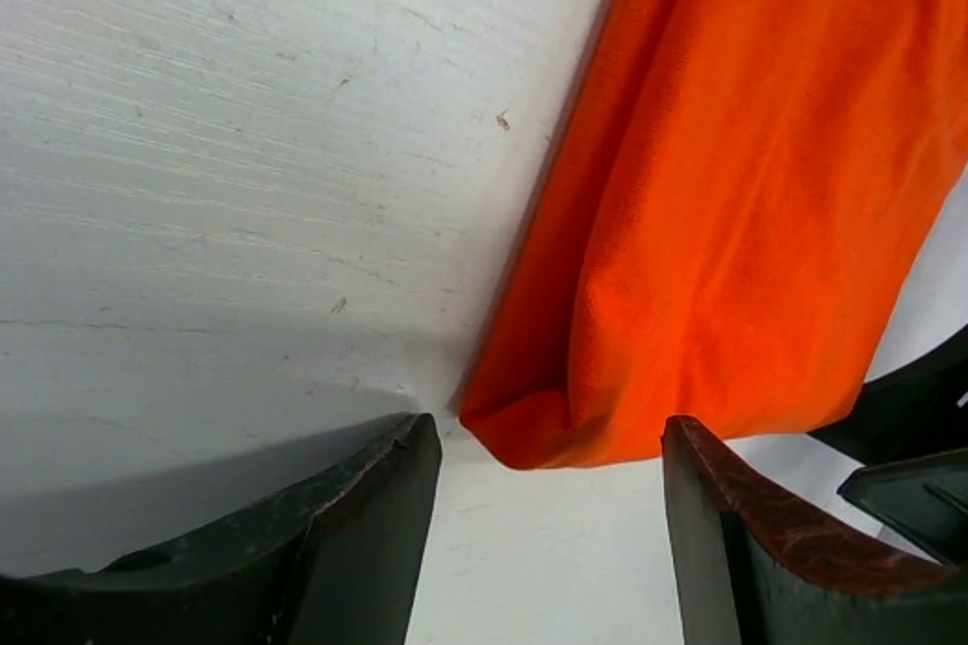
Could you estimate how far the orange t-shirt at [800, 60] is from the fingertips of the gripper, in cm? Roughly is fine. 11
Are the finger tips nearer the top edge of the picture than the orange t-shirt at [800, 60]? no
